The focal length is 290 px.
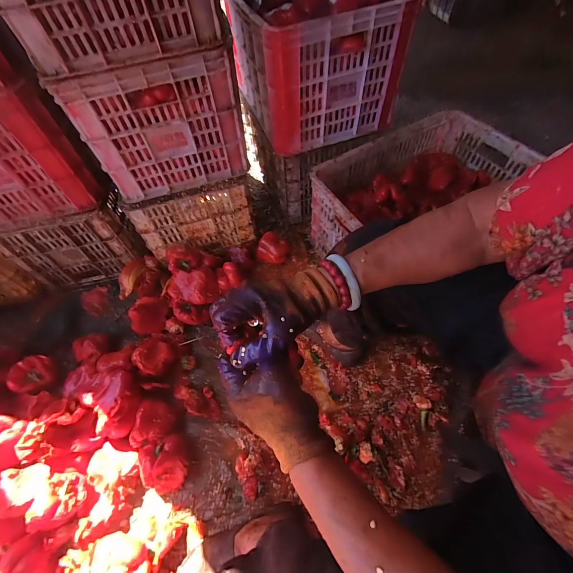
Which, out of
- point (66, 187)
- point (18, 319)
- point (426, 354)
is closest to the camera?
point (66, 187)

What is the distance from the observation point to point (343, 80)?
2.211ft

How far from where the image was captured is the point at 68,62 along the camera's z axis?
0.45 meters

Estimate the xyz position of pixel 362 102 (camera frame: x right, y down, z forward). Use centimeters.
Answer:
(19.6, -48.7, 74.0)

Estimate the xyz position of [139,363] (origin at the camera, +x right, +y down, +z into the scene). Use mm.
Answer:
(-358, 180, 707)

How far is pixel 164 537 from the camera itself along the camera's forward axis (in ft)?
1.96

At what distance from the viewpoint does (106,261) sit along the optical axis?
864 millimetres

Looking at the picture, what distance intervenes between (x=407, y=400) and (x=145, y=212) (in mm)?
818

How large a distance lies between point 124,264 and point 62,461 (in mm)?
518

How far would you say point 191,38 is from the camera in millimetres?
480

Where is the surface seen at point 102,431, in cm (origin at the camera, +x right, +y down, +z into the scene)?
(-41.5, 31.8, 66.3)

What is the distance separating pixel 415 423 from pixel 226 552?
1.512 feet

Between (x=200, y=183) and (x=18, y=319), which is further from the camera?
(x=18, y=319)

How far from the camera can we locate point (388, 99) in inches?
30.15

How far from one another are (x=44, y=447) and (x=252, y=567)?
19.93 inches

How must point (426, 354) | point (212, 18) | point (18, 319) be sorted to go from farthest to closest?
point (18, 319), point (426, 354), point (212, 18)

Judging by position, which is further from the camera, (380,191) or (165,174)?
(380,191)

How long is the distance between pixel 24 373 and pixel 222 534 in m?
0.60

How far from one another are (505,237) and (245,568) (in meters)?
0.56

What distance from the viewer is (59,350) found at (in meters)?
0.81

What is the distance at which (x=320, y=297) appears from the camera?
0.33m

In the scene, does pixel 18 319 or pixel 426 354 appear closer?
pixel 426 354

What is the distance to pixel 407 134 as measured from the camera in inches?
33.52
